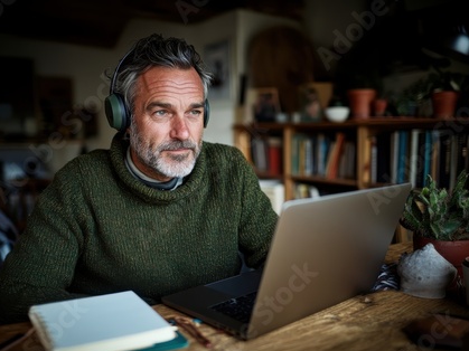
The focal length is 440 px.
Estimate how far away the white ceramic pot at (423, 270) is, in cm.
100.5
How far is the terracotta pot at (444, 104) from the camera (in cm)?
225.2
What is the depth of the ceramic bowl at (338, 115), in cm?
283.6
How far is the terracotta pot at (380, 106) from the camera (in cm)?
265.0
